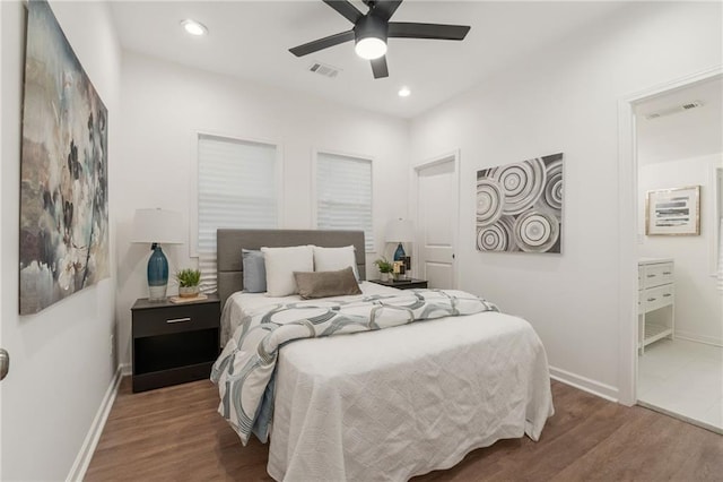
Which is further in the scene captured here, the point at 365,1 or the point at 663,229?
the point at 663,229

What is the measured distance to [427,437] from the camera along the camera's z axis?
62.0 inches

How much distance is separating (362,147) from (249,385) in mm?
3290

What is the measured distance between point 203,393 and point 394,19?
327 centimetres

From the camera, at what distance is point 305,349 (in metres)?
1.57

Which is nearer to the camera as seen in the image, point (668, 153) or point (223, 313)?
point (223, 313)

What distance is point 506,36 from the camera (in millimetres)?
2760

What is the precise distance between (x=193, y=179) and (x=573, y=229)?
3487 mm

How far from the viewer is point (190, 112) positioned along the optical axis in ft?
10.7

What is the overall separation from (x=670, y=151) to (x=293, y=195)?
14.7ft

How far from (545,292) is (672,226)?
243 centimetres

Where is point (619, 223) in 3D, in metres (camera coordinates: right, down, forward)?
(1.89, -0.13, 2.41)

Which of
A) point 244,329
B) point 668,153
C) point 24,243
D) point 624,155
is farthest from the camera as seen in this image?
point 668,153

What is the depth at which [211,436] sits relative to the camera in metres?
1.99

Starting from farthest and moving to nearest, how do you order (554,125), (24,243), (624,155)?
(554,125) → (624,155) → (24,243)

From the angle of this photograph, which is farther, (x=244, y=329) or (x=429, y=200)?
(x=429, y=200)

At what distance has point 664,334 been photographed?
12.1ft

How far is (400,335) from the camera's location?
1.79m

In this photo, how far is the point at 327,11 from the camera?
2453 mm

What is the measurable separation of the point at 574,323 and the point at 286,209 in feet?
9.80

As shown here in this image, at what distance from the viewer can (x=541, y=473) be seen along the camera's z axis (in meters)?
1.67

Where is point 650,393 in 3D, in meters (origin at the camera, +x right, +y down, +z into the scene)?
(2.21, 1.17, 2.52)

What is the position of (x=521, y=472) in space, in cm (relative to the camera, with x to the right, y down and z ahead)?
(82, 118, 168)
